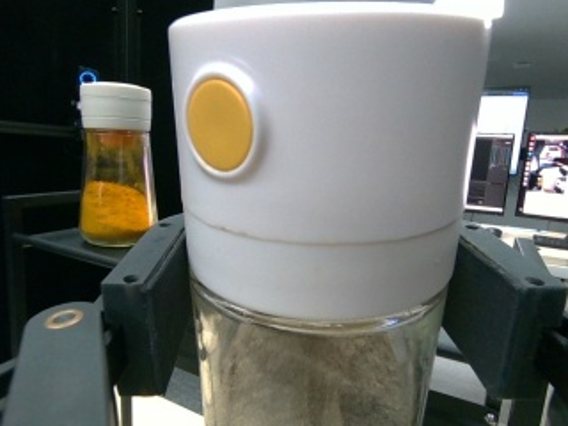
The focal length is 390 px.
Is the point at (508, 393) nearer than 0.2 meters to the camera or not? True or false? -> true
How far off is the point at (528, 77) from the point at (50, 54), in m? Tell me briefly. -> roughly 4.88 meters
Estimate the distance between the camera and the point at (39, 25). [m] Tell me briefly. -> Approximately 1.21 meters.
